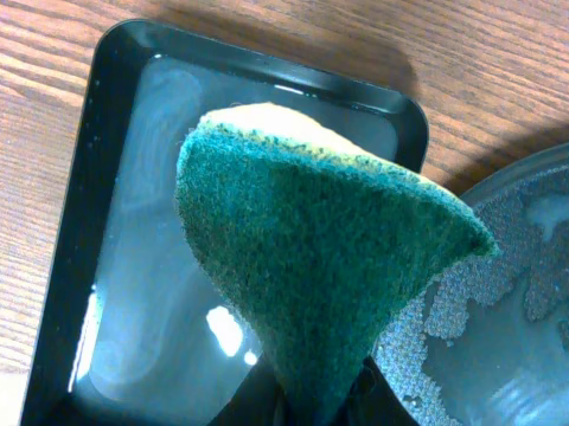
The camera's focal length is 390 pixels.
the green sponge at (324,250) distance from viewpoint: 0.060 metres.
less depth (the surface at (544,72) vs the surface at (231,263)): The surface at (231,263).
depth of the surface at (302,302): 0.062 metres.
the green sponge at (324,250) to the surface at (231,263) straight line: 0.016 metres.
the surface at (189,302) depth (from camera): 0.264 metres.
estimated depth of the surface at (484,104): 0.241 metres.
